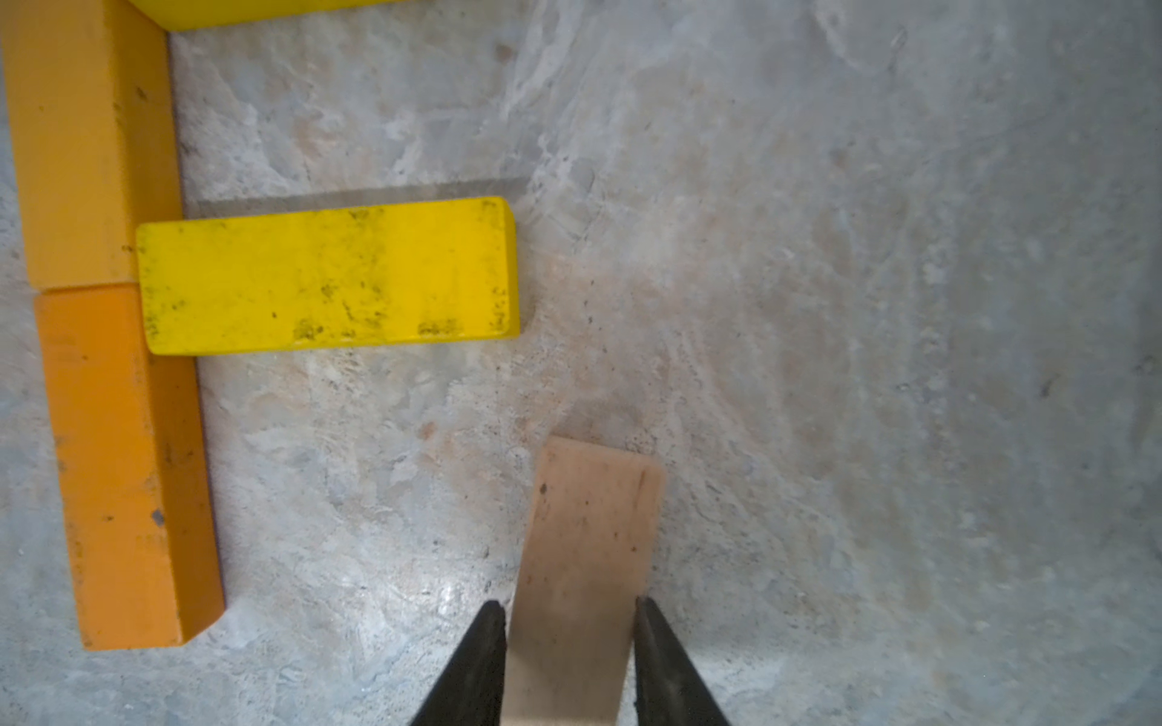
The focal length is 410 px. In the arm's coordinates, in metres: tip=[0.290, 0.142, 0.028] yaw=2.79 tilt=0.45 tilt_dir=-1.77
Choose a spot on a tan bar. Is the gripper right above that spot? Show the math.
Tan bar: pixel (590, 534)
Spot straight below the gripper: (566, 615)
Offset right in the image ~ 0.006 m
Offset up in the image ~ 0.017 m
Image right, in the arm's axes = (cos(yaw), sin(yaw)) = (cos(2.79), sin(2.79)) = (-0.939, 0.344)
Image up, in the arm's axes = (-sin(yaw), cos(yaw)) = (-0.344, -0.939)
Move = offset right * image right + offset up * image up = 0.006 * (-0.939, 0.344) + 0.017 * (-0.344, -0.939) = (-0.011, -0.014) m
New position = tip + move = (0.290, 0.142) + (-0.011, -0.014) = (0.279, 0.128) m
Distance to move = sqrt((-0.011)**2 + (-0.014)**2) = 0.018 m
Lined up (within 0.02 m)? 0.018 < 0.02, so yes
